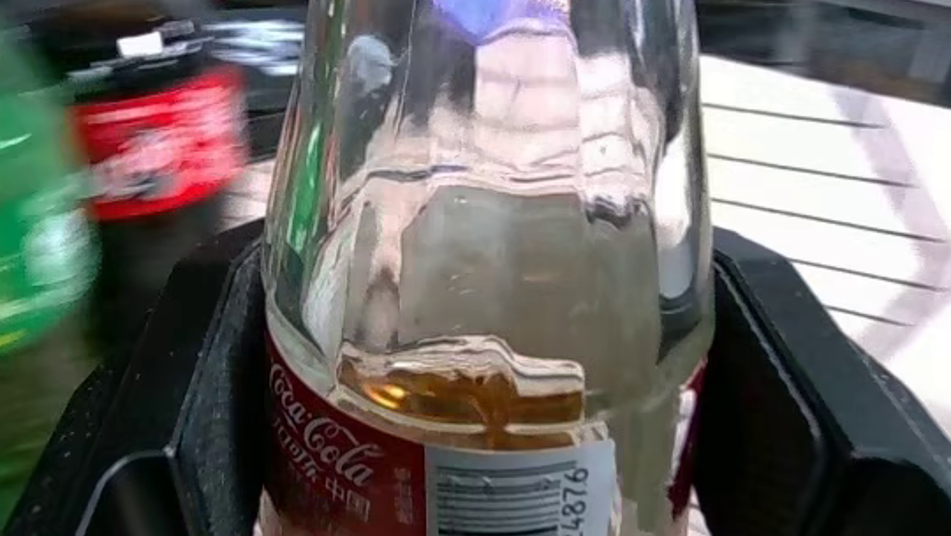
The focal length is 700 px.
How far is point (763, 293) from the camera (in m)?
0.069
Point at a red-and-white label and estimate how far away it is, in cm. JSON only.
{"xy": [164, 150], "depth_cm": 17.7}
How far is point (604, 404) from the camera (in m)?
0.061
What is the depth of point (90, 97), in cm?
16.6
